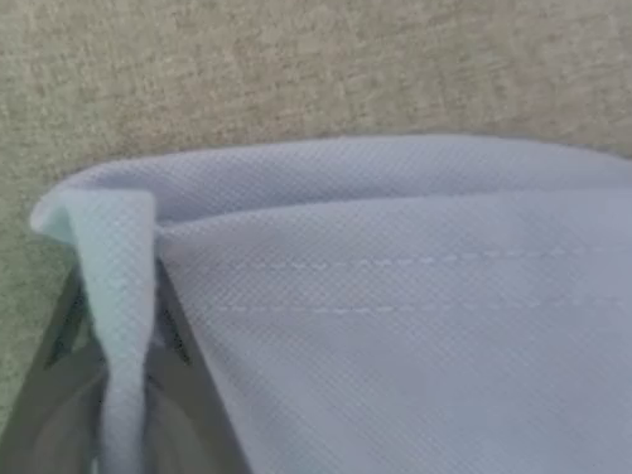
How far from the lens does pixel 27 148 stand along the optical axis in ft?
0.266

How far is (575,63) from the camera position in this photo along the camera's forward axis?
0.118 meters

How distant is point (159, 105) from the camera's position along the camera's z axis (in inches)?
3.53

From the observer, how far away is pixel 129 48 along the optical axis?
3.43 inches

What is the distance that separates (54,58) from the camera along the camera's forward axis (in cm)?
8.2
